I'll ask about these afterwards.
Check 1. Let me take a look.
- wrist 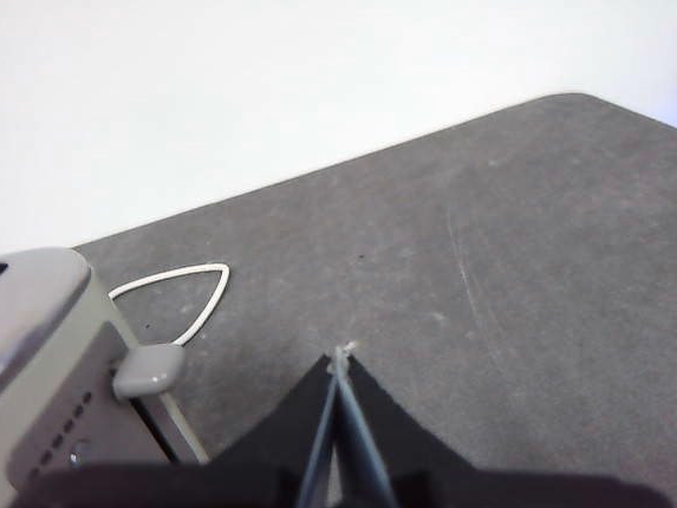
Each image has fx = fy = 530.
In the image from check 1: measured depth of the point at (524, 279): 436 mm.
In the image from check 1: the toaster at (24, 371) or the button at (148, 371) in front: The toaster.
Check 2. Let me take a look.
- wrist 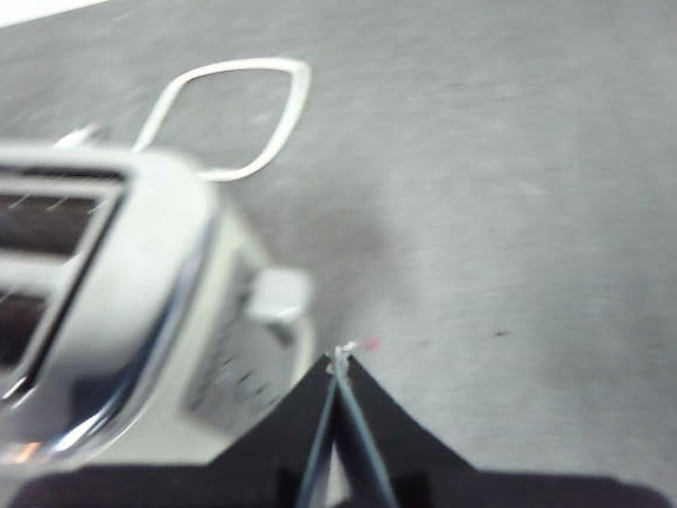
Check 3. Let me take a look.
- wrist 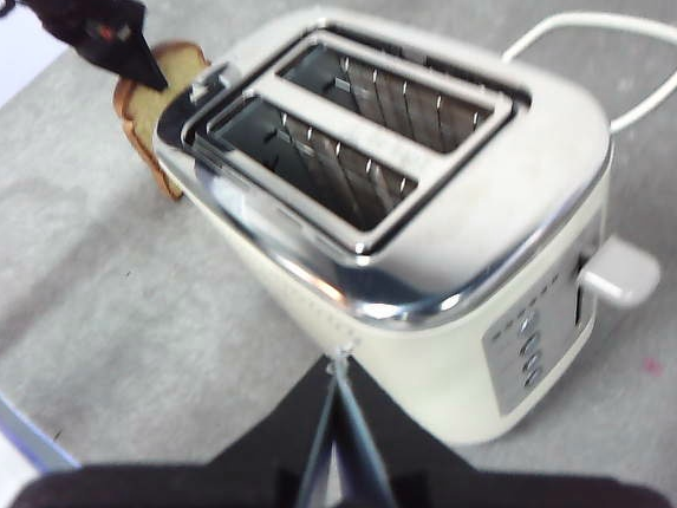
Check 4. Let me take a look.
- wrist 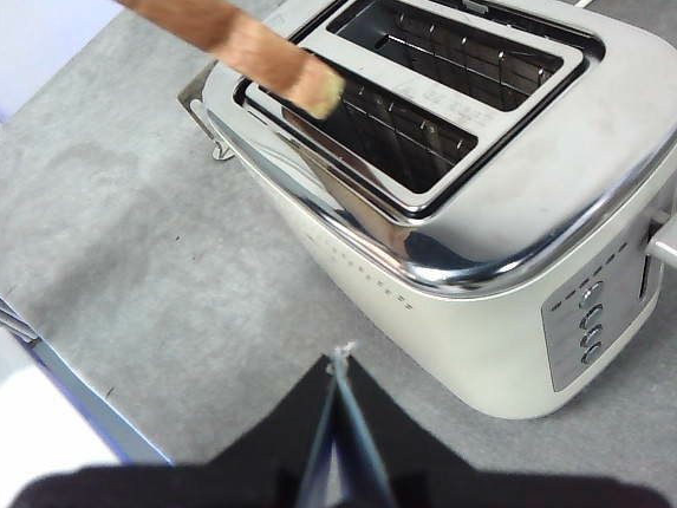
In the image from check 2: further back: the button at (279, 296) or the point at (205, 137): The point at (205, 137).
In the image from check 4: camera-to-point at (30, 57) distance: 1298 mm.
